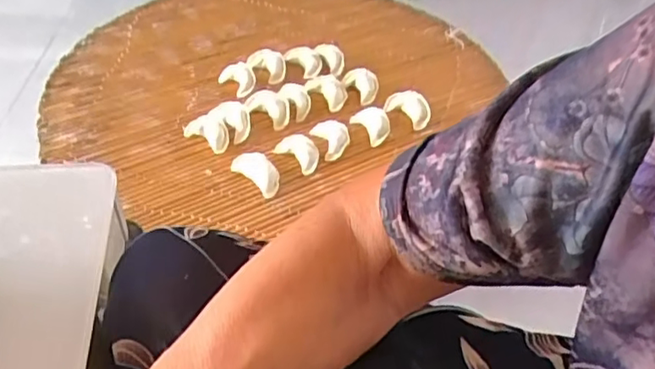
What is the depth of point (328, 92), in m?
0.805
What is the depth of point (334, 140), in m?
0.743
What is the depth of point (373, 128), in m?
0.761
